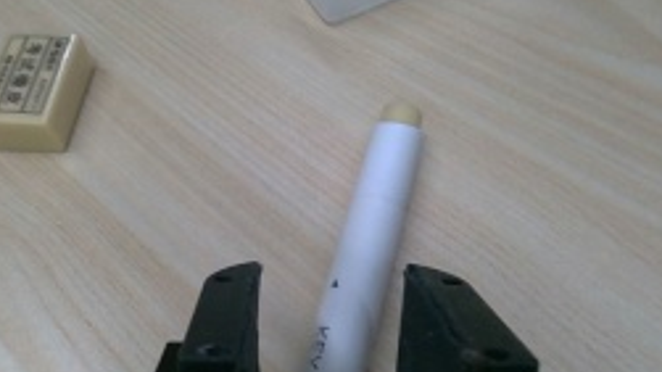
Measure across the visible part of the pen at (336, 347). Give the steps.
Physical size ≈ 1.1 cm
Edge pixels: (315, 342), (369, 357)
Size in the image = √((369 - 315)² + (357 - 342)²) = 56 px
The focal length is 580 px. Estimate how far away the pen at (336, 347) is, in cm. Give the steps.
Depth = focal length · physical size / size in the image = 580 · 1.1 / 56 = 11.4 cm
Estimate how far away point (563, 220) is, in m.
0.131
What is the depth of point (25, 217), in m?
0.147
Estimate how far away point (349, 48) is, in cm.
16.2
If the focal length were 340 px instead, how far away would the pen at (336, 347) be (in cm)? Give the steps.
Depth = focal length · physical size / size in the image = 340 · 1.1 / 56 = 6.7 cm
